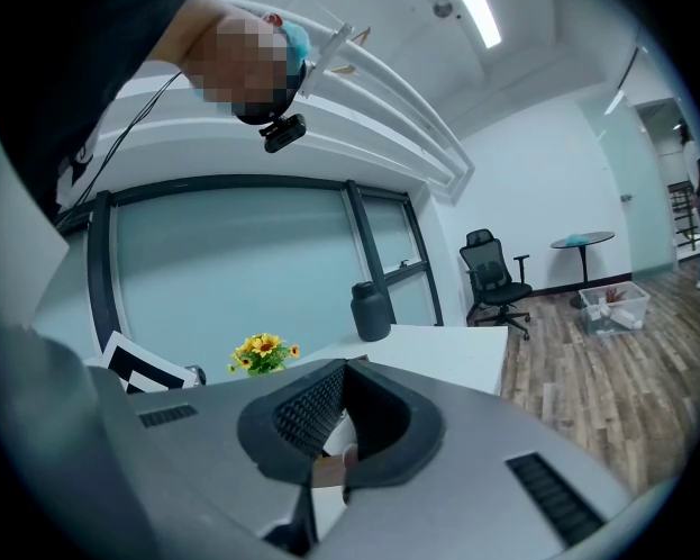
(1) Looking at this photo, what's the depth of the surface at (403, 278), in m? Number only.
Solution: 1.60
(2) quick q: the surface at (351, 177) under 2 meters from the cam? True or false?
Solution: true
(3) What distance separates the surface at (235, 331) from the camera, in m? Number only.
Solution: 0.78
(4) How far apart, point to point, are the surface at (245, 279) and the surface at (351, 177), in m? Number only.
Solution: 1.10
